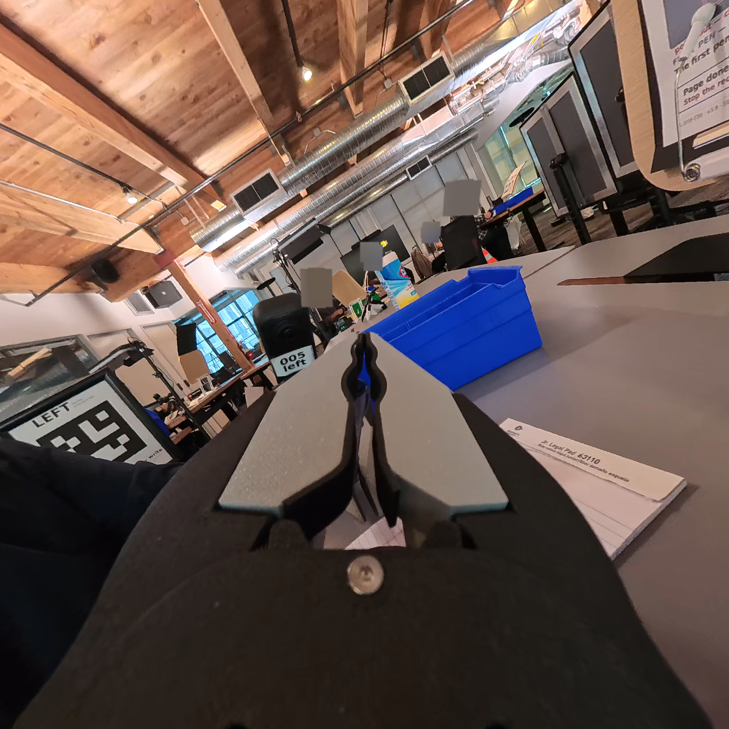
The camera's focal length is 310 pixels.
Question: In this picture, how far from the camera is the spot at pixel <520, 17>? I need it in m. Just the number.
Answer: 3.992

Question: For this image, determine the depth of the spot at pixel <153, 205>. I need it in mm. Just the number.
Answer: 3979

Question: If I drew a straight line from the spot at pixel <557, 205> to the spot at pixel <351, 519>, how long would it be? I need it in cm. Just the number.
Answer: 117.1

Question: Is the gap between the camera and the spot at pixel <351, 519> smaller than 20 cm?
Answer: No.

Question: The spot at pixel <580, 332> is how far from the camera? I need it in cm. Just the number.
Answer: 35.6

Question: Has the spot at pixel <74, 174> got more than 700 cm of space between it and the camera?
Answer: No.

